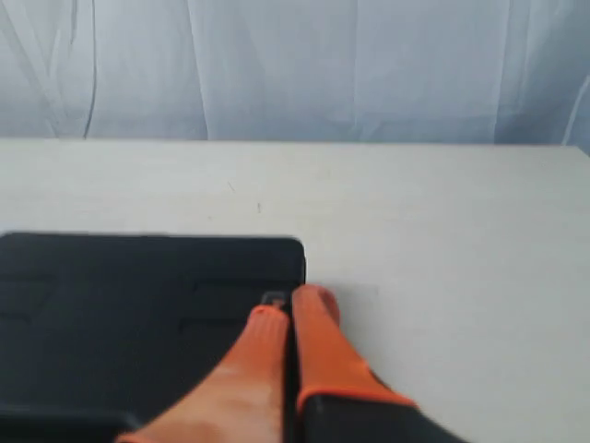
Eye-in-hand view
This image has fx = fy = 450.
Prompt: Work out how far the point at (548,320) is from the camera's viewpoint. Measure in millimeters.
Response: 362 millimeters.

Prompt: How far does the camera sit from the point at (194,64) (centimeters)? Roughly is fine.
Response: 73 centimeters.

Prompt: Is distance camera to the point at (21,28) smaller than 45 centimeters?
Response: Nope.

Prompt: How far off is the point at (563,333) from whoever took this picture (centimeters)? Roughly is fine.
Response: 35 centimeters.

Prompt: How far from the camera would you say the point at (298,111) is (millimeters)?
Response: 747 millimeters.

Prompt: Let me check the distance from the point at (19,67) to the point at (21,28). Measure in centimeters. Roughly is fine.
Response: 7 centimeters.

